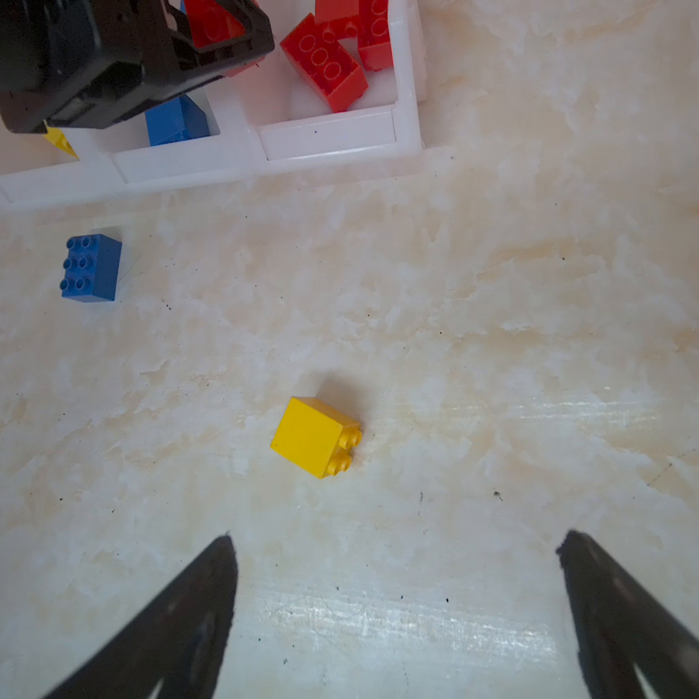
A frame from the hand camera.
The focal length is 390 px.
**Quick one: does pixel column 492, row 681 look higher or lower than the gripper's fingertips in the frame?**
Lower.

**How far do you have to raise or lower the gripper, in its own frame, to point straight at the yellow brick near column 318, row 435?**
Down: 66 mm.

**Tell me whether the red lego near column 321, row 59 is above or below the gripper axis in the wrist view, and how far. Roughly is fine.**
Up: 126 mm.

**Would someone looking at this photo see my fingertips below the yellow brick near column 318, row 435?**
Yes.

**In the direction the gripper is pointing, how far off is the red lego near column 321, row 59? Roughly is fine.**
277 mm.

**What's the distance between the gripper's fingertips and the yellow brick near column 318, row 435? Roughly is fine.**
143 mm.

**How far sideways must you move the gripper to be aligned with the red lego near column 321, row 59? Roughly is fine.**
Left: 52 mm.

